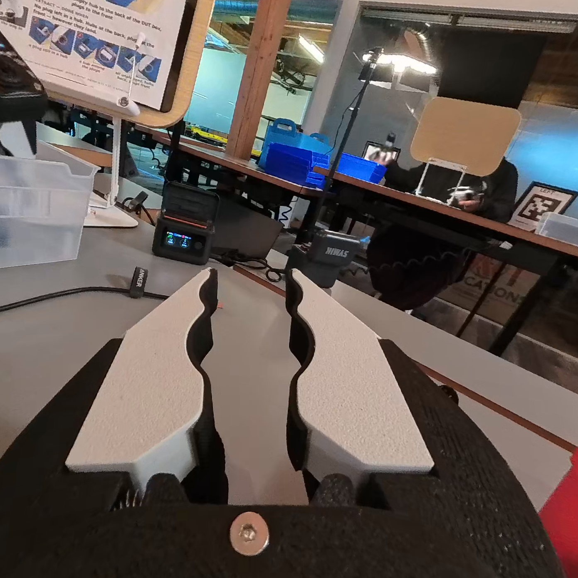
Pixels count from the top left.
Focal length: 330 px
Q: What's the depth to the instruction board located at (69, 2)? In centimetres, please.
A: 41.5 cm
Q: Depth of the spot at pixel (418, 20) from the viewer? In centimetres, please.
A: 347.5 cm
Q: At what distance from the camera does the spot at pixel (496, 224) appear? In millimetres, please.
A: 1418 mm
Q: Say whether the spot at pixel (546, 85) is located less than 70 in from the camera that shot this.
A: no
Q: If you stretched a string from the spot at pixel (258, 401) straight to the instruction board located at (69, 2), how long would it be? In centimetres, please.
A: 54.9 cm
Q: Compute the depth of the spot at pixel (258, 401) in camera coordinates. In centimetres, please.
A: 24.3 cm
